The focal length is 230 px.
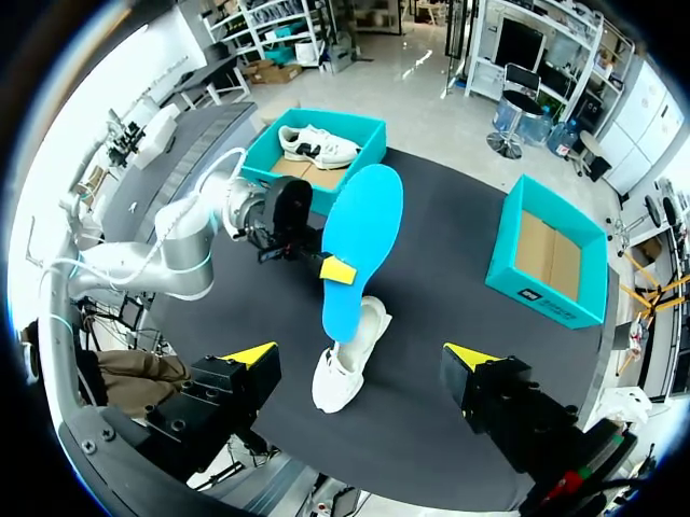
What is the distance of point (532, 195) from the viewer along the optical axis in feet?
1.66

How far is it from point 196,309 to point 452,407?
2.633 feet

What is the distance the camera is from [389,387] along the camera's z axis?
47.9 centimetres

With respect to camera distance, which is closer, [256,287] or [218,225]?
[218,225]

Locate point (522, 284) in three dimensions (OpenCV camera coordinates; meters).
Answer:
(0.368, 0.045, 0.425)

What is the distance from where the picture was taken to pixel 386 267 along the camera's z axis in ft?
1.87

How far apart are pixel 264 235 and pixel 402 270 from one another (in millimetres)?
366

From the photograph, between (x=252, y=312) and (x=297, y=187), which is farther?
(x=252, y=312)

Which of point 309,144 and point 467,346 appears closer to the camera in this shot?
point 467,346

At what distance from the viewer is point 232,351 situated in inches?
21.19

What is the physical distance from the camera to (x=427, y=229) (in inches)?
23.20

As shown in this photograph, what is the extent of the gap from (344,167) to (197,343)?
74.3 cm

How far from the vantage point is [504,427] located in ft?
0.15

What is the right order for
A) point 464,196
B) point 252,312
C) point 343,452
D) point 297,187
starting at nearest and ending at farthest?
point 297,187, point 343,452, point 252,312, point 464,196

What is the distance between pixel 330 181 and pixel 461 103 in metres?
2.30

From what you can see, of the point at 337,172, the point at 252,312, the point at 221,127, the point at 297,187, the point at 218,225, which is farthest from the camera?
the point at 221,127

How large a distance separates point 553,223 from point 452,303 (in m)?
0.46

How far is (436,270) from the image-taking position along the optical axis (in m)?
0.55

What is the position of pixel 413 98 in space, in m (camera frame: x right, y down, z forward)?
(0.560, -1.816, 1.935)

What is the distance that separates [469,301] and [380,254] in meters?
0.38

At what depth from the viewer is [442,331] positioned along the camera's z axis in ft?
1.66

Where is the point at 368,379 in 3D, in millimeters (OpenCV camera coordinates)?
(14, 272, 490)

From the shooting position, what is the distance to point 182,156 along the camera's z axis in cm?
89.8
